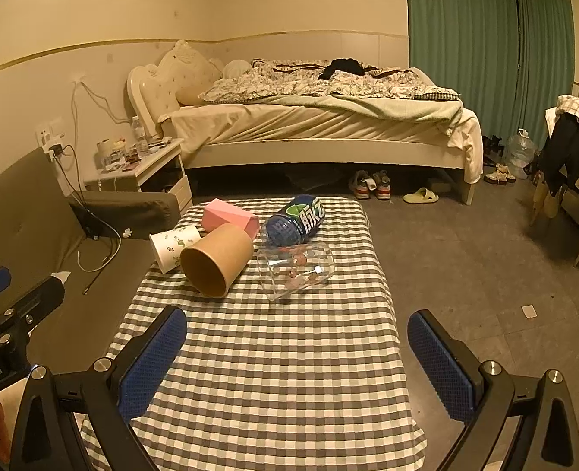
1. farther from camera: the surface at (250,41) than the surface at (265,226)? Yes or no?
yes
2. How far is the surface at (498,106) from me, looking through this camera?
7.1 ft
3. From this vantage point, how far off is the surface at (322,370)?
0.9 ft
4. Depth estimate for the surface at (495,79), please.
6.6 ft
5. How far is the surface at (358,30) from me, looking through this camera?
6.7 ft
6. Need depth of the surface at (429,265) from the camera.
3.6 ft
7. I want to know how far the surface at (250,41) is from the surface at (498,106).
9.7 ft
